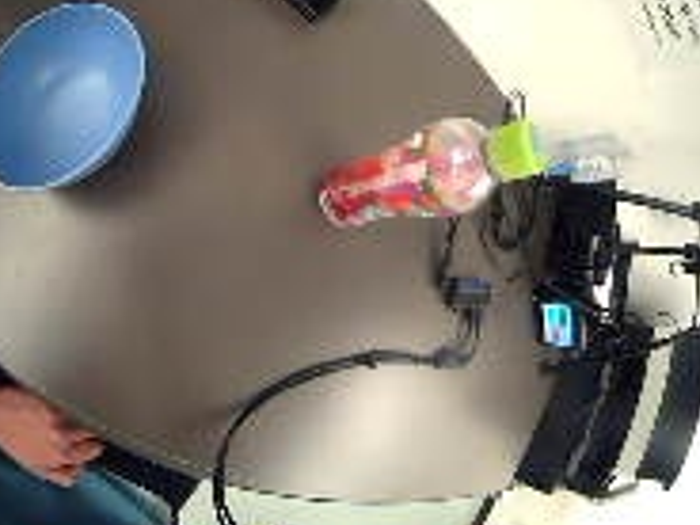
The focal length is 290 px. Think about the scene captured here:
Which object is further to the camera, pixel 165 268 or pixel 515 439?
pixel 515 439

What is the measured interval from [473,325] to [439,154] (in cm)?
35.2

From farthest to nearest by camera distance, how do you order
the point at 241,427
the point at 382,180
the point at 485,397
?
the point at 485,397 → the point at 241,427 → the point at 382,180

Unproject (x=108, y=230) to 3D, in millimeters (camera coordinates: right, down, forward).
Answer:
(-209, -22, 202)

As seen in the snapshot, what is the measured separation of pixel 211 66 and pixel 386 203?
0.224m

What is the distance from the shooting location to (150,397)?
0.221 m

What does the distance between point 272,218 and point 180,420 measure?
21.9cm

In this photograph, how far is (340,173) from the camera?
26.3 centimetres

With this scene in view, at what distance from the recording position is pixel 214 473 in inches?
9.87

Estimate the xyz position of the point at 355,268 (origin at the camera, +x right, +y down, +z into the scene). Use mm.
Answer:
(6, 7, 325)

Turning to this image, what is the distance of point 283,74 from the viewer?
0.265 meters

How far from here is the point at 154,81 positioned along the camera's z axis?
0.204m

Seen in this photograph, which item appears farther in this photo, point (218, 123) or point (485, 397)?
point (485, 397)

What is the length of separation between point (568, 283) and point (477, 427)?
331mm

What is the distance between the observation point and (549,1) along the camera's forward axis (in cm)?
25.8

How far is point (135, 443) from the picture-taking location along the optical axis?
0.693 ft

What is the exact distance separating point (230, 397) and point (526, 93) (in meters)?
0.668

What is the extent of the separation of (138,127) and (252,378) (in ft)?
0.857

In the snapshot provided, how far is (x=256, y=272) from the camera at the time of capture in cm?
26.5

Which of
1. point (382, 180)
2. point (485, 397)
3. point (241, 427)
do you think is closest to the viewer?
point (382, 180)

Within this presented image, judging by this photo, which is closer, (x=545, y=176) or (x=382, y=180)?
(x=382, y=180)

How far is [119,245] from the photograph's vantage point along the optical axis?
0.681 feet

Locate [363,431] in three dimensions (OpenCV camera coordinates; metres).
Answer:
(0.016, 0.216, 0.339)
